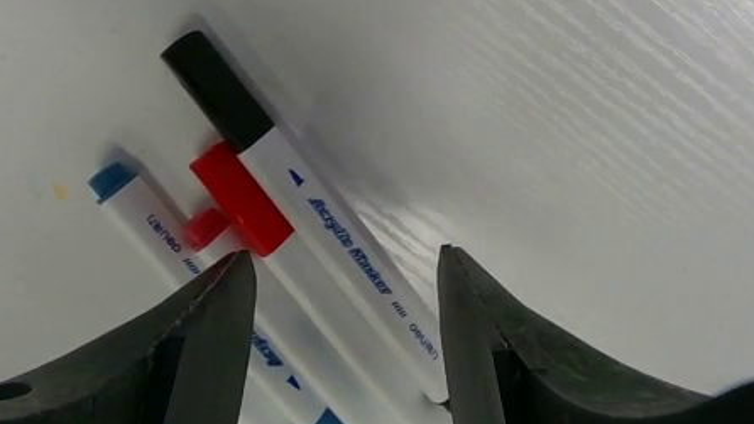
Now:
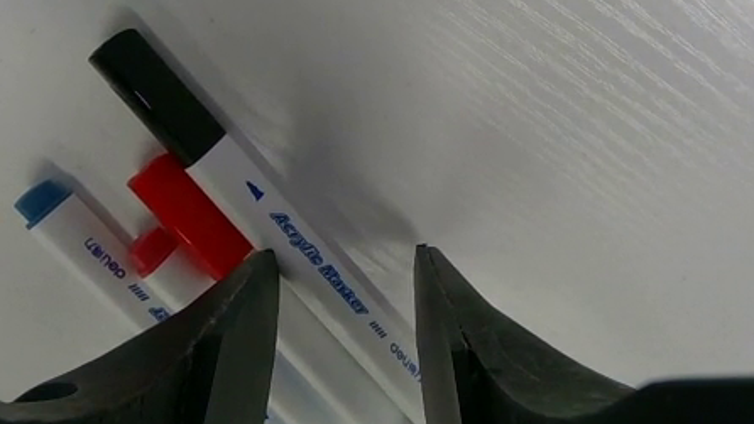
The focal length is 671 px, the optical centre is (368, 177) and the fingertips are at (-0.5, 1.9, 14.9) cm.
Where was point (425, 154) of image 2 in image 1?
[450, 149]
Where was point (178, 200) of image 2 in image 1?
[231, 182]
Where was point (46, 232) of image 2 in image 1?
[114, 207]
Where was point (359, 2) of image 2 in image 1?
[398, 13]
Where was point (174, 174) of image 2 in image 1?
[229, 159]
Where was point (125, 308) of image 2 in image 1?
[179, 279]
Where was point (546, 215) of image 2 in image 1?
[559, 207]
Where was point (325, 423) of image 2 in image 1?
[353, 395]
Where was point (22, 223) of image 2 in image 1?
[94, 199]
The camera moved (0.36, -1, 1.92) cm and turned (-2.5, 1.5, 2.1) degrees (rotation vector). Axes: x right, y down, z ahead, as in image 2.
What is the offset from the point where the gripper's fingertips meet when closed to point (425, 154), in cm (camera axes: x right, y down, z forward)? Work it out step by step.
In image 1: (450, 149)
Lens distortion: small
Without the rotation = (450, 149) rotated by (2.5, -1.5, -2.1) degrees = (431, 117)
Disparity in y = 117 − 154 = -37 px
Pixels from centre = 117 − 177 = -60 px
Depth = (focal length × move down − pixels from centre × move ahead) ÷ disparity = (671 × (-1) − (-60) × 1.92) ÷ (-37) = (-671 − (-115.2)) ÷ (-37) = -555.8 ÷ (-37) = 15.0 cm
Right of the camera = (x − centre x) × depth ÷ focal length = (425 − 368) × 15.0 ÷ 671 = 1.3 cm
Down from the camera = (y − centre y) × depth ÷ focal length = (154 − 177) × 15.0 ÷ 671 = -0.5 cm
Offset = (right, down, depth) − fingertips = (1.3, -0.5, 15.0) − (-0.5, 1.9, 14.9) = (1.8, -2.4, 0.1) cm
Would the fingertips close on that exact spot? no
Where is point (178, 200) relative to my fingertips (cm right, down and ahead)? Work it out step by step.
In image 1: (231, 182)
Lens distortion: small
Without the rotation = (231, 182) rotated by (2.5, -1.5, -2.1) degrees = (212, 158)
Disparity in y = 158 − 200 = -42 px
Pixels from centre = 158 − 177 = -19 px
Depth = (focal length × move down − pixels from centre × move ahead) ÷ disparity = (671 × (-1) − (-19) × 1.92) ÷ (-42) = (-671 − (-36.48)) ÷ (-42) = -634.52 ÷ (-42) = 15.1 cm
Right of the camera = (x − centre x) × depth ÷ focal length = (178 − 368) × 15.1 ÷ 671 = -4.3 cm
Down from the camera = (y − centre y) × depth ÷ focal length = (200 − 177) × 15.1 ÷ 671 = 0.5 cm
Offset = (right, down, depth) − fingertips = (-4.3, 0.5, 15.1) − (-0.5, 1.9, 14.9) = (-3.8, -1.4, 0.2) cm
Would the fingertips close on that exact spot? maybe
